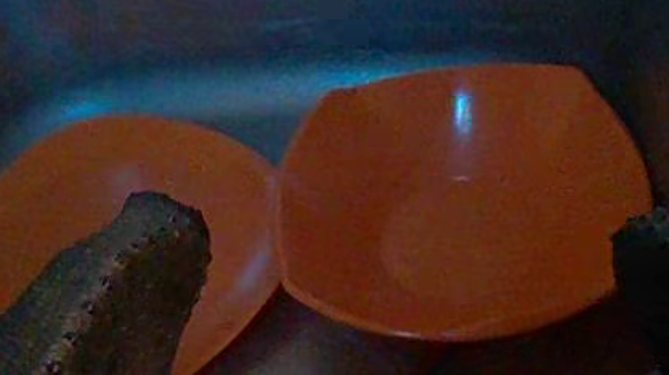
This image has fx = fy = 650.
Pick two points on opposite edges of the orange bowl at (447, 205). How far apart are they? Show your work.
Real size ≈ 17.9 cm
Edges: (279, 221), (649, 187)
Size in pixels = sqrt((649 - 279)^2 + (221 - 187)^2) = 372 px
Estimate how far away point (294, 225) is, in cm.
33.1
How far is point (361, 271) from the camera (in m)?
0.335
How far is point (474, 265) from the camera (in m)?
0.330
